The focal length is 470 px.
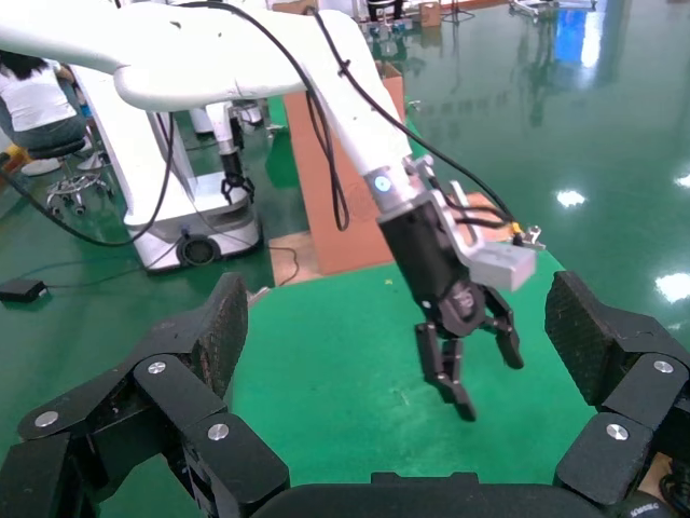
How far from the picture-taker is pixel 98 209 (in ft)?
9.063

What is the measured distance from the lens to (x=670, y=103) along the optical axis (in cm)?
243.7

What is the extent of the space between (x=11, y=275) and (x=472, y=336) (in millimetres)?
2400

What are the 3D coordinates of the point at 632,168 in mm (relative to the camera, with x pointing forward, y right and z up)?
(1961, 1241, 389)

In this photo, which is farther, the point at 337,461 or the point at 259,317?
the point at 259,317

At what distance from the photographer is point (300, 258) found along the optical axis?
6.226 feet

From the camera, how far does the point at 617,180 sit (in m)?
1.906

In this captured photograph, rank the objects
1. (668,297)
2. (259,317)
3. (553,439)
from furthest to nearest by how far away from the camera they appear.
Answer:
(668,297)
(259,317)
(553,439)

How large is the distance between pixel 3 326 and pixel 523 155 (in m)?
2.369

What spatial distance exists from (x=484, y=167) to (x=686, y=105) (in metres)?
1.258

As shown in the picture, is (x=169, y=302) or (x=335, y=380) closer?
(x=335, y=380)

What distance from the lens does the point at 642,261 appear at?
1.507 meters

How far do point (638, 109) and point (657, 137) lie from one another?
0.349 meters

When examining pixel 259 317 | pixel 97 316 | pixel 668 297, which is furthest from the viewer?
pixel 97 316

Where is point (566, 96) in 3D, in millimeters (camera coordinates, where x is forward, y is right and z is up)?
(2660, 1285, 942)

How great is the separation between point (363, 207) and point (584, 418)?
1093mm

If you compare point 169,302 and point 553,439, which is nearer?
point 553,439

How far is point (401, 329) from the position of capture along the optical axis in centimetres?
70.7

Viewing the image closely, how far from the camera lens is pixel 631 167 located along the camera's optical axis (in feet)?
6.472

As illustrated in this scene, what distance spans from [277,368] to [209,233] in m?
1.438

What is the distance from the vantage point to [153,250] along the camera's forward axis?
78.89 inches

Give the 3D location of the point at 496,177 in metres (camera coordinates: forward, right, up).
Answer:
(2.049, 0.670, 0.360)

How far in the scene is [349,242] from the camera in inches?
64.07
